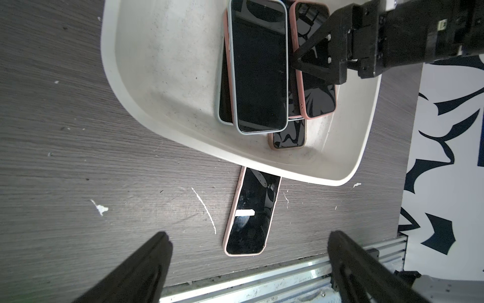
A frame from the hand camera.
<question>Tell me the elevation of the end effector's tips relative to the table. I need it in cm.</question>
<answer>15.2 centimeters</answer>
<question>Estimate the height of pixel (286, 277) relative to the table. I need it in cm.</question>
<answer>0.0 centimeters</answer>
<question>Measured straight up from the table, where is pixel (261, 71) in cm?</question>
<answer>4.7 centimeters</answer>
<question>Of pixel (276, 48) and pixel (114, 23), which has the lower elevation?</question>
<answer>pixel (276, 48)</answer>
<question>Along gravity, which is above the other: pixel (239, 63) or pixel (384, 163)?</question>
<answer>pixel (239, 63)</answer>
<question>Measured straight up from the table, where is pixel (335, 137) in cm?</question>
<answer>3.6 centimeters</answer>
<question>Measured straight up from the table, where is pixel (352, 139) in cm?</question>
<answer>6.3 centimeters</answer>
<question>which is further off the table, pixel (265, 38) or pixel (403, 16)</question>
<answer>pixel (403, 16)</answer>
